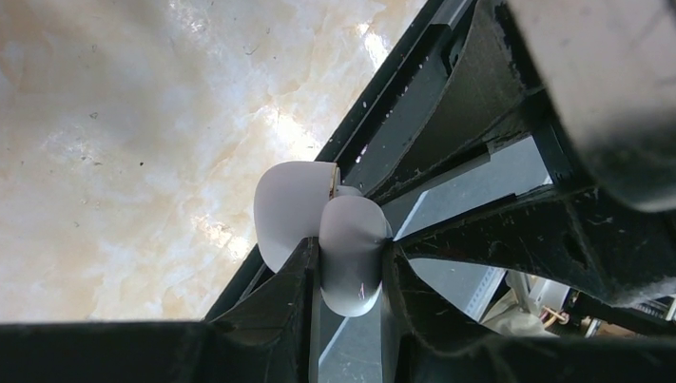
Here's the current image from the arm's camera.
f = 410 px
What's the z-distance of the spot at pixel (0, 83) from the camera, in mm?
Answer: The camera is 159 millimetres from the spot at pixel (0, 83).
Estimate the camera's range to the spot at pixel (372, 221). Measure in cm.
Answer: I'd say 12.9 centimetres.
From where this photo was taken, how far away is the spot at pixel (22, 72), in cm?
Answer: Depth: 16.3 centimetres.
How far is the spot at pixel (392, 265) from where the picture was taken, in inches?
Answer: Approximately 4.6 inches.
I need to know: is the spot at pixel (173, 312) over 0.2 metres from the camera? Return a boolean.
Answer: true
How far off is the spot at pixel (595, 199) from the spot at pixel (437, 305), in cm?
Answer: I'd say 3.8 centimetres.
